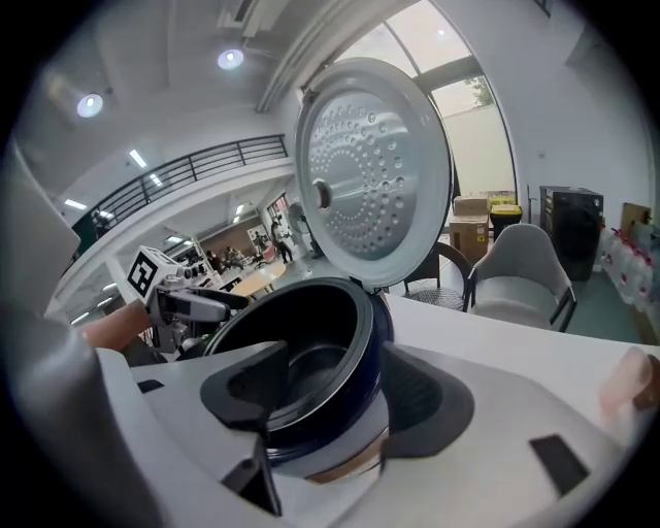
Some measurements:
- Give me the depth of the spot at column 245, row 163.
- Depth: 485 cm.
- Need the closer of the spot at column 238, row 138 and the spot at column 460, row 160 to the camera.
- Closer: the spot at column 460, row 160
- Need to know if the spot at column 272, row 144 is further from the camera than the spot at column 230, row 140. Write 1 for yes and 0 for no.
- 1
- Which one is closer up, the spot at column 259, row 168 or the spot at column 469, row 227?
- Looks like the spot at column 469, row 227.
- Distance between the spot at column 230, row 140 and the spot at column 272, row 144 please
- Just about 168 cm.
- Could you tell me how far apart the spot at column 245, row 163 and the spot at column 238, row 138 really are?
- It's about 108 cm.
